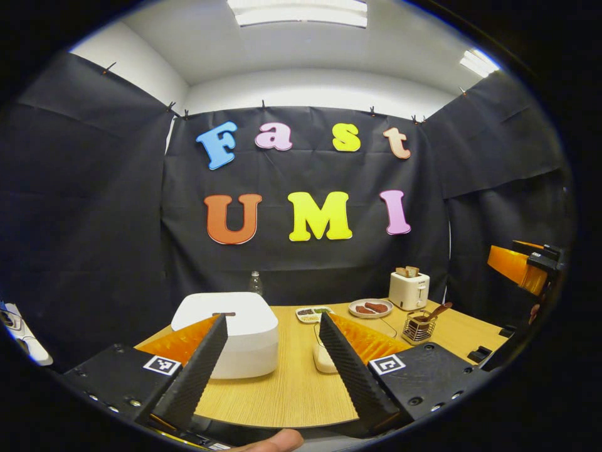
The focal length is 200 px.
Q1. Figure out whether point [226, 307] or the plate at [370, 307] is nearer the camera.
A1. Point [226, 307]

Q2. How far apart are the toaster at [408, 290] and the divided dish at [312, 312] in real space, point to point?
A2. 417 mm

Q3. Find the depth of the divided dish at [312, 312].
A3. 777 mm

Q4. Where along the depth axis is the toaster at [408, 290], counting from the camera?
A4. 695 mm

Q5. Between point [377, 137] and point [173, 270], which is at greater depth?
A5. Point [377, 137]

